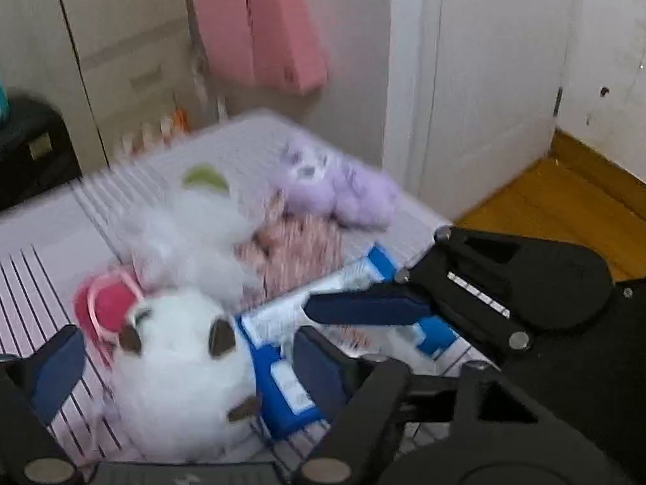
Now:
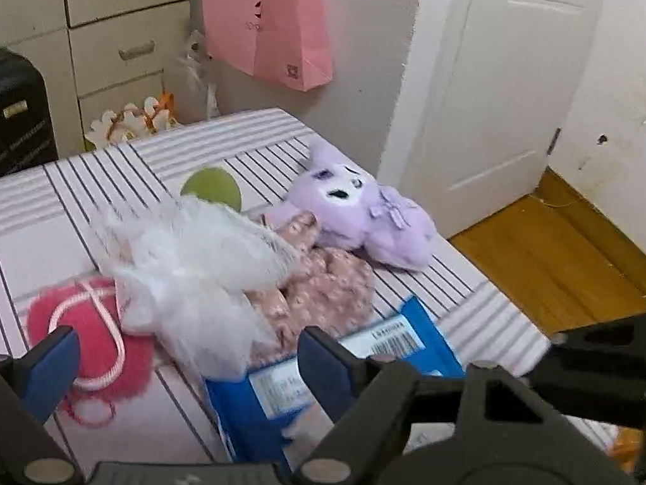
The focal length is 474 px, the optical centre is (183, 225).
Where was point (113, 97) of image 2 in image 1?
[130, 121]
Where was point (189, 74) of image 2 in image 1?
[198, 90]
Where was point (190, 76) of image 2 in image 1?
[199, 91]
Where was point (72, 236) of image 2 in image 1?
[98, 237]
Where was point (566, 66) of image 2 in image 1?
[555, 25]
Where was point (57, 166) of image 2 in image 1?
[81, 183]
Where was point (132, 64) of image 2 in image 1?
[142, 89]
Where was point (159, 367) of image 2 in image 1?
hidden
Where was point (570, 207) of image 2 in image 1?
[585, 163]
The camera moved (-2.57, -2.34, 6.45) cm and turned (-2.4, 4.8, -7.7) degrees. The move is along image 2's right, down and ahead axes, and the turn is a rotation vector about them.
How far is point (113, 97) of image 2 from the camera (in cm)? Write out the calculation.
Same point in image 1: (130, 121)
Lens distortion: small
Corrected for the turn = (130, 121) rotated by (2.4, -4.8, 7.7) degrees = (105, 90)
Shift in x = 105 - 113 = -8 px, too small to triangulate
Depth ≈ 115.3 cm
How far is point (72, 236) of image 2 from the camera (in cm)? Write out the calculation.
Same point in image 1: (98, 237)
Lens distortion: small
Corrected for the turn = (98, 237) rotated by (2.4, -4.8, 7.7) degrees = (57, 203)
Shift in y = 203 - 236 = -33 px
Pixels from centre = 203 - 225 = -22 px
Depth = (focal length × move down - pixels from centre × move ahead) / shift = (474 × (-2.34) - (-22) × 6.45) / (-33) = (-1109.16 - (-141.9)) / (-33) = -967.26 / (-33) = 29.3 cm
